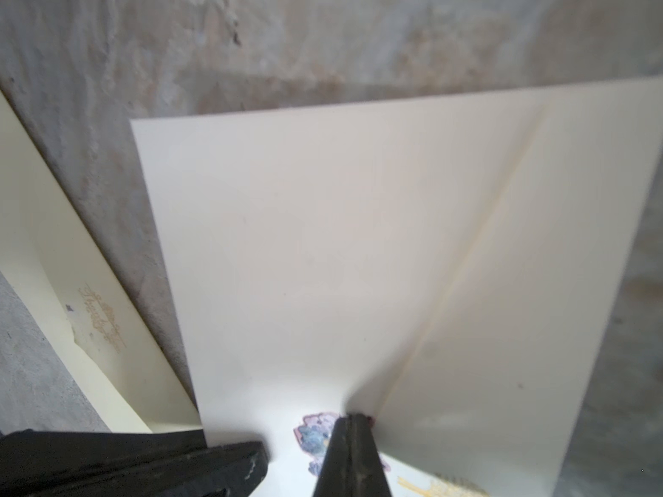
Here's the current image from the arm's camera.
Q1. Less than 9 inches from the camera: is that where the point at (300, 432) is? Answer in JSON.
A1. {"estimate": true}

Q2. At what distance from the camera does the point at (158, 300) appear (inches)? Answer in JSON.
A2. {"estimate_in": 5.0}

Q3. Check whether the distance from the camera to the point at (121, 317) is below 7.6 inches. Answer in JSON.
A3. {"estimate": true}

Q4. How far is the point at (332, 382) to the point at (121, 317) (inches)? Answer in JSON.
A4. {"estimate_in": 4.5}

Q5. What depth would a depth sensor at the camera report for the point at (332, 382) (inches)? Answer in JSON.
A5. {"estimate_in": 3.4}

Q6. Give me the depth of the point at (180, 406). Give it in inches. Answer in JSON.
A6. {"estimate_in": 5.5}

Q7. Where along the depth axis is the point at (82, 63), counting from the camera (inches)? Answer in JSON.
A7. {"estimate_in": 4.3}

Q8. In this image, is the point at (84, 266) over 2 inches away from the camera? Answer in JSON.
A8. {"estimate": true}

